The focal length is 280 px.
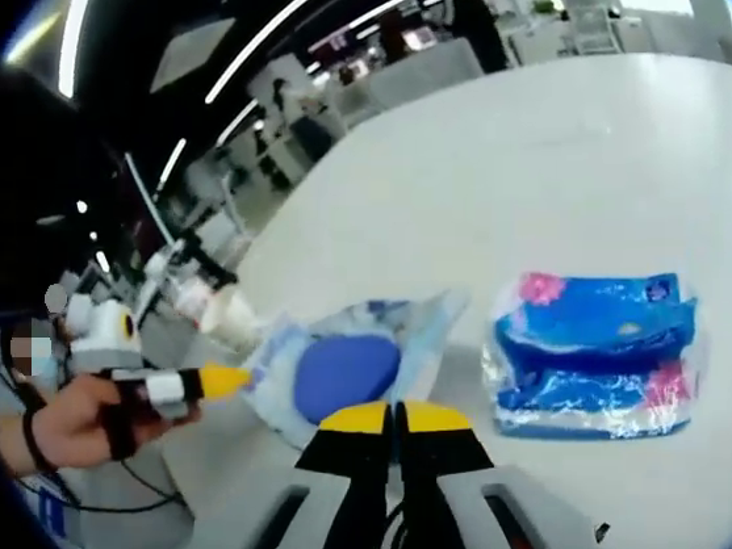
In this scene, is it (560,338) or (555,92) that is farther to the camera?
(555,92)

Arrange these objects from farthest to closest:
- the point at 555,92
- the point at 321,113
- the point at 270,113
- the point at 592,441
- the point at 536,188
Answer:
the point at 270,113 > the point at 321,113 > the point at 555,92 > the point at 536,188 > the point at 592,441

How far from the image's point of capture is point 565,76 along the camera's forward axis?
0.40 m

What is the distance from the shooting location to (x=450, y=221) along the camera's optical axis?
0.950ft

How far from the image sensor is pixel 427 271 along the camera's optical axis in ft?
0.85

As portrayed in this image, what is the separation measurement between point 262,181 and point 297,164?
2.642ft

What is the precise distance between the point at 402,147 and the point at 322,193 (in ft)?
0.67

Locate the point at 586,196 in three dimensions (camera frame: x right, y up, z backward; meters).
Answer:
(0.208, 0.076, -0.197)

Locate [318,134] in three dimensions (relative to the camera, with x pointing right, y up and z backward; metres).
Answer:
(-0.598, 1.705, -3.079)

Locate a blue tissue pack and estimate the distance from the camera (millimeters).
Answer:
(597, 352), 106 millimeters

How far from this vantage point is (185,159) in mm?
3877

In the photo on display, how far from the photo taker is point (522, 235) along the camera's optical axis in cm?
21.8

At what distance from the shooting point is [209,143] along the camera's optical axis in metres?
3.84

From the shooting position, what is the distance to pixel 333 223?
457 millimetres

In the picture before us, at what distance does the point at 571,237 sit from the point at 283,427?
0.28 m

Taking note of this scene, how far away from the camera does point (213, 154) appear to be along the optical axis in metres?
3.95

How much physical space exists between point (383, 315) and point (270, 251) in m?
0.42

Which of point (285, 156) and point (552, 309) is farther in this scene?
point (285, 156)
